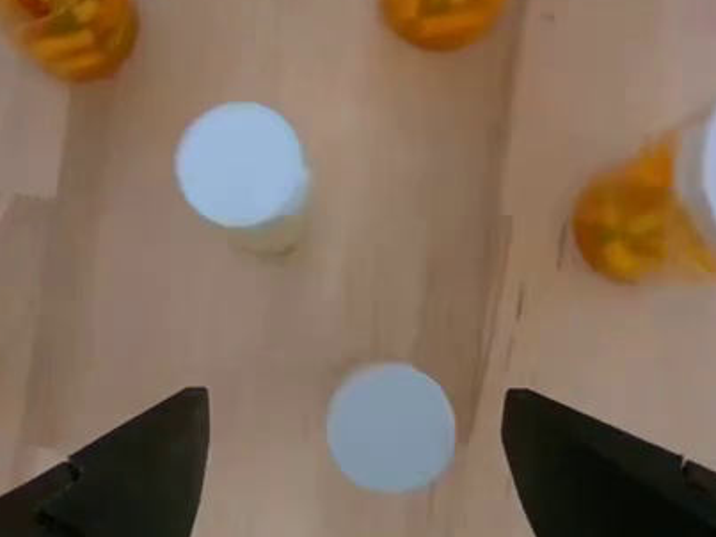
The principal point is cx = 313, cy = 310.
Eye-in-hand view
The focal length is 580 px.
[request] From the gripper's fingertips, what is the position of the bottle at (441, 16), in cm? Axes: x right, y up, z backward.
[reply] [2.7, 10.4, -5.8]
